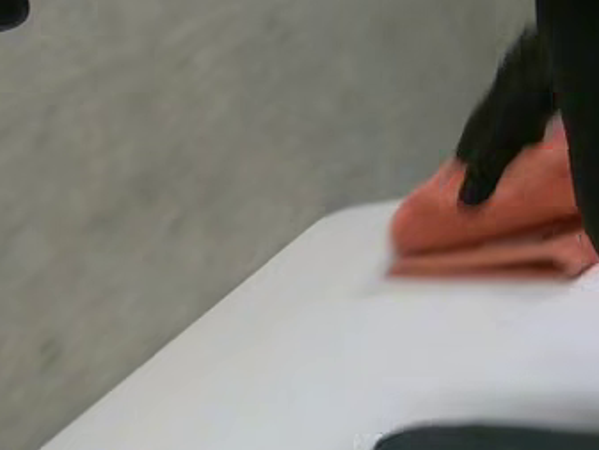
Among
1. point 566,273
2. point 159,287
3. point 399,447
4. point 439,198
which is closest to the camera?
point 399,447

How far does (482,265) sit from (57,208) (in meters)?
0.419

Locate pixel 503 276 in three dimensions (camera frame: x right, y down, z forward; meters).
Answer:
(0.166, 0.041, 0.579)

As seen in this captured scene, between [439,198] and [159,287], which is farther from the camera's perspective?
[159,287]

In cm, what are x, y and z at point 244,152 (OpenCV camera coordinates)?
(-7.2, -9.5, 89.8)

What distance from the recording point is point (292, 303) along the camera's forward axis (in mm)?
727

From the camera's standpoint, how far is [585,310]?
1.610ft

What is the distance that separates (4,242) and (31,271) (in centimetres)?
3.9

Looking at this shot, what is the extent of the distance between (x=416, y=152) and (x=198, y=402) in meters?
0.690

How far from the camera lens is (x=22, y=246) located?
675 mm

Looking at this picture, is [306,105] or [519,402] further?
[306,105]

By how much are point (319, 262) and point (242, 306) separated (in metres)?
0.101

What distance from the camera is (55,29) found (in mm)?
721

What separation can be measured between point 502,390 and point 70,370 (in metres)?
0.439

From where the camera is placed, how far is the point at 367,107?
1.092 metres

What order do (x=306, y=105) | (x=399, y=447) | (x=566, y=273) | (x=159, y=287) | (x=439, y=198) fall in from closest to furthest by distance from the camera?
(x=399, y=447) → (x=566, y=273) → (x=439, y=198) → (x=159, y=287) → (x=306, y=105)

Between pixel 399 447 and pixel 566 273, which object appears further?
pixel 566 273

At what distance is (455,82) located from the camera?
1289 millimetres

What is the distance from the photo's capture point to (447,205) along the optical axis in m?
0.633

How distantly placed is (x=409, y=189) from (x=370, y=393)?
67.7 cm

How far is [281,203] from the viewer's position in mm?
936

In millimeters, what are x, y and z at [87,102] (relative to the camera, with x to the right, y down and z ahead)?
(-230, -133, 741)

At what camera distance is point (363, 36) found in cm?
110.3
